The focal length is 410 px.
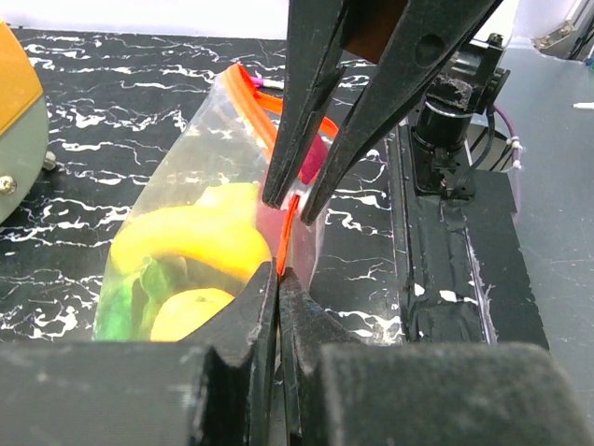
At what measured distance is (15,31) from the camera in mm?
692

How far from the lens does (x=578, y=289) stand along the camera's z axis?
413 mm

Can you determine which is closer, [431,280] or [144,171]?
[431,280]

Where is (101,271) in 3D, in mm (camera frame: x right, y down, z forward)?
(-202, 50, 408)

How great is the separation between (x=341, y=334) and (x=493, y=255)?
0.396 metres

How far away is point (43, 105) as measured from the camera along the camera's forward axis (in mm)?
439

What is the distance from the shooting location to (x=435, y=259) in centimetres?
43.2

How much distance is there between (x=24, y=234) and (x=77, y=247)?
67mm

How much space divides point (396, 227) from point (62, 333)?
356 mm

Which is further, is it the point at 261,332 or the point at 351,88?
the point at 351,88

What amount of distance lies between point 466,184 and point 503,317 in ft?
0.543

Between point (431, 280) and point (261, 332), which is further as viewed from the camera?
point (431, 280)

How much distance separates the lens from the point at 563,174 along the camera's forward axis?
51.2 centimetres

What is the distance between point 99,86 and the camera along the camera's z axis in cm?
59.9

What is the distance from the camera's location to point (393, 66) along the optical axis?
12.3 centimetres

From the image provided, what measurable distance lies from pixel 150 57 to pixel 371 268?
50.2 centimetres

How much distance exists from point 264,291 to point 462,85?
399 millimetres

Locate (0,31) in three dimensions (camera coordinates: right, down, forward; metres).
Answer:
(-0.283, -0.183, 0.372)

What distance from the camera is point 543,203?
0.480 m

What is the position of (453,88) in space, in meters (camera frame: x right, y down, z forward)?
(0.167, -0.144, 0.437)

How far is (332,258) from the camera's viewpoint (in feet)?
1.400

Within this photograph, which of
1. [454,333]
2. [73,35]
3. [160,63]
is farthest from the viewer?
[73,35]

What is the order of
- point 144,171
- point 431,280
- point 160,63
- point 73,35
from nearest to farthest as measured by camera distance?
1. point 431,280
2. point 144,171
3. point 160,63
4. point 73,35
